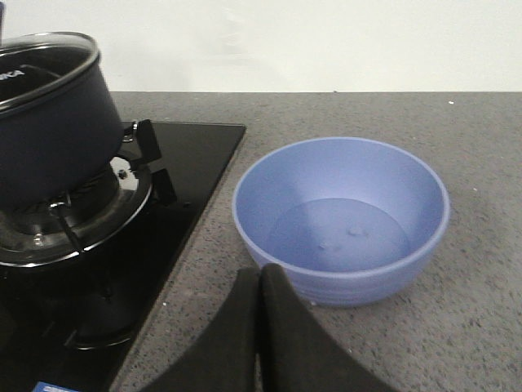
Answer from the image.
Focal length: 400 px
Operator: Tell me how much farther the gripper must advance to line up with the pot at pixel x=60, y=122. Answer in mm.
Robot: 212
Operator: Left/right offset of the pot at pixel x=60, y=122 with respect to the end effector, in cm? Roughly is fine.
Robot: 15 to the left
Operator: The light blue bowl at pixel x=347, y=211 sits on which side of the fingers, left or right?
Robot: right
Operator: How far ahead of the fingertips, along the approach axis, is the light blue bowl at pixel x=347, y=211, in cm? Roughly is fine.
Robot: 22
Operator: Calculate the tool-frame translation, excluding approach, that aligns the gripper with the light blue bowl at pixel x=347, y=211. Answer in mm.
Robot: 75 to the right; 71 down
